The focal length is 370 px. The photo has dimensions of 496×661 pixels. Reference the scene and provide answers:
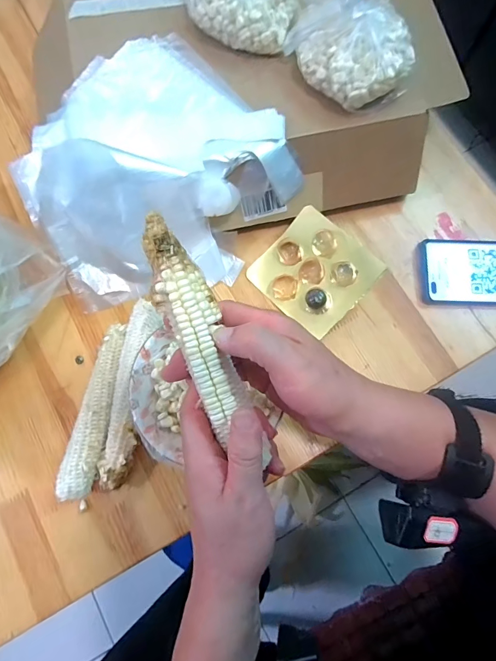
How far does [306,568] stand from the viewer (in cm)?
84.5

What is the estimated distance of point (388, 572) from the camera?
0.834m

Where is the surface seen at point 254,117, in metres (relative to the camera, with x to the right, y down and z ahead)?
(0.006, -0.216, 0.375)

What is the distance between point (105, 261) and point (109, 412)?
0.166m

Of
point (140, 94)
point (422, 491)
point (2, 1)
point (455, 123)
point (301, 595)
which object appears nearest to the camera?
point (422, 491)

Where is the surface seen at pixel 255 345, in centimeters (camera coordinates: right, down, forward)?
(0.5, 0.9, 24.2)

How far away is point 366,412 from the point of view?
0.259 meters

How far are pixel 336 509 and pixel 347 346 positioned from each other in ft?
1.998

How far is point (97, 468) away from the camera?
0.370 meters

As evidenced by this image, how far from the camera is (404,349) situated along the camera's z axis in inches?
16.35

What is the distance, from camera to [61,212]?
376 mm

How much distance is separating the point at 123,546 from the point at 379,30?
56.0cm

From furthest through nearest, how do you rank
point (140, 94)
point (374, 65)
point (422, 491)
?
point (140, 94) → point (374, 65) → point (422, 491)

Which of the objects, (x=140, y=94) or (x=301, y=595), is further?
(x=301, y=595)

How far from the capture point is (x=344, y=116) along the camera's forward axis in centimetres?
38.2

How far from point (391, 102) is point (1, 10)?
0.564 m

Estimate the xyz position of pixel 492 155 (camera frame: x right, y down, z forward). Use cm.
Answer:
(72.4, -51.7, 109.3)

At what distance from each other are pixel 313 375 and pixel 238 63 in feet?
1.178

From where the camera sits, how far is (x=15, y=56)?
20.21 inches

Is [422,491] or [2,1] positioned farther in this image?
[2,1]

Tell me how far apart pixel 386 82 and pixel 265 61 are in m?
0.130

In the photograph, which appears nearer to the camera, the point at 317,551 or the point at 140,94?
the point at 140,94

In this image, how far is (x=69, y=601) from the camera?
370mm
